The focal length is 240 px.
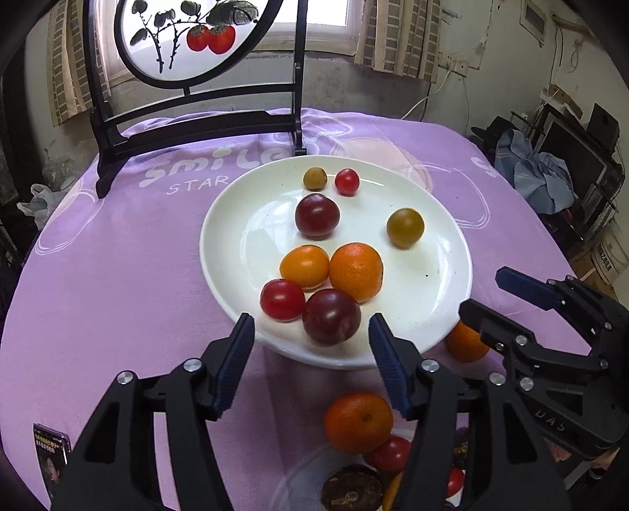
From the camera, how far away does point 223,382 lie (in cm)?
7.2

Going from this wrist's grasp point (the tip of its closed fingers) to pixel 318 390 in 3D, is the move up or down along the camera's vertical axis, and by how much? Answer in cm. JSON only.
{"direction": "down", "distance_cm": 5.9}

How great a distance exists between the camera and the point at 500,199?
1.039ft

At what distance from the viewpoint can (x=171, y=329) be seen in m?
0.171

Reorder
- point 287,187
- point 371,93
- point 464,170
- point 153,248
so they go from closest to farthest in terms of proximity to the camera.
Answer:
1. point 153,248
2. point 287,187
3. point 464,170
4. point 371,93

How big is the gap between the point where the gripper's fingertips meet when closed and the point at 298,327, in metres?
0.044

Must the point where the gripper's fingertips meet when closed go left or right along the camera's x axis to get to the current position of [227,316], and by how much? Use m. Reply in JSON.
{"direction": "left", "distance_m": 0.067}

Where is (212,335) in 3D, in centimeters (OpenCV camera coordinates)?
(-7.8, 6.0, 17.2)

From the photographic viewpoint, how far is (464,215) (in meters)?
0.281

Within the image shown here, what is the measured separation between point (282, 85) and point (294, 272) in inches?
11.26

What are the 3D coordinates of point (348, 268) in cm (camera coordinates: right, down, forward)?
(2.6, 0.7, 16.7)

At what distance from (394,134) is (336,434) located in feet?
1.538

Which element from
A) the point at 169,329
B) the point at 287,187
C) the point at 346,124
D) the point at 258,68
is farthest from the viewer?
the point at 258,68

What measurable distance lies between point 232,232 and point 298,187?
103 millimetres

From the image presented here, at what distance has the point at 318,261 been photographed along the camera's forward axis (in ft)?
0.584

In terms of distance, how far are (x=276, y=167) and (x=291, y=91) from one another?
0.463 feet

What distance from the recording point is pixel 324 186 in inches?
11.38

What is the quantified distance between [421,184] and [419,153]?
105mm

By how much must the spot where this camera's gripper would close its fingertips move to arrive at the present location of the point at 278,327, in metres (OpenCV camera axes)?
(-0.022, 0.014, 0.035)

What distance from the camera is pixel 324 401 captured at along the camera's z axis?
0.149 meters

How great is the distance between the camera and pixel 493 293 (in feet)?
0.694

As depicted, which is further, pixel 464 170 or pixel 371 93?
pixel 371 93

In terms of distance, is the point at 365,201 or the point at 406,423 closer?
the point at 406,423

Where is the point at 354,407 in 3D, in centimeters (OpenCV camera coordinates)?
(2.6, 8.8, 12.2)

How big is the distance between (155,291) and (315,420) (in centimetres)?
17.5

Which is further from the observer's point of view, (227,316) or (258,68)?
(258,68)

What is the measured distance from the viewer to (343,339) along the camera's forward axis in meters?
0.152
